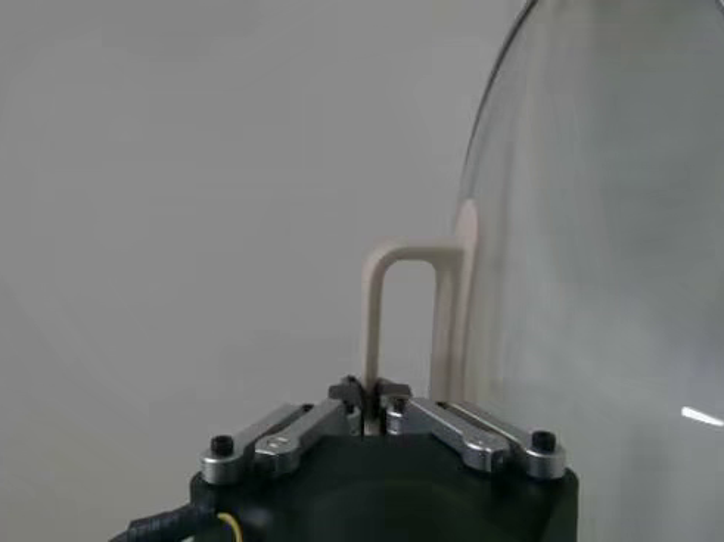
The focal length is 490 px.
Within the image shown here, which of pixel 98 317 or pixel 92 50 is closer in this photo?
pixel 92 50

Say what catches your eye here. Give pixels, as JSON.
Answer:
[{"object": "glass", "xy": [634, 264]}]

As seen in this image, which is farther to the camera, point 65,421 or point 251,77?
point 65,421

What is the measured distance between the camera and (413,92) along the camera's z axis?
1.863ft

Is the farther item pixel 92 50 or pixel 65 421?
pixel 65 421

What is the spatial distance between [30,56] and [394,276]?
1.663ft

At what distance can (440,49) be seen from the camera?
562mm

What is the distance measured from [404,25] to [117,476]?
680 mm

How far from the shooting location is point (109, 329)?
60.9 cm

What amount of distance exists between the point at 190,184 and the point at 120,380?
0.27m

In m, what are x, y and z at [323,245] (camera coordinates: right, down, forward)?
(-0.047, -0.031, 0.592)

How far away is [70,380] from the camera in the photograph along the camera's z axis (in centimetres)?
61.7

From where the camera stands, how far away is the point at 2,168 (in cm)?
57.3

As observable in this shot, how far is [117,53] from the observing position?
0.56m

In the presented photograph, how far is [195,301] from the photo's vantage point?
603 millimetres

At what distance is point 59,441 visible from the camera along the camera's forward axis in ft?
2.06

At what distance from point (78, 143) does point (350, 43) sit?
1.142 feet

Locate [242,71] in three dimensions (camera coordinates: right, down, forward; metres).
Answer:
(-0.141, -0.235, 0.567)
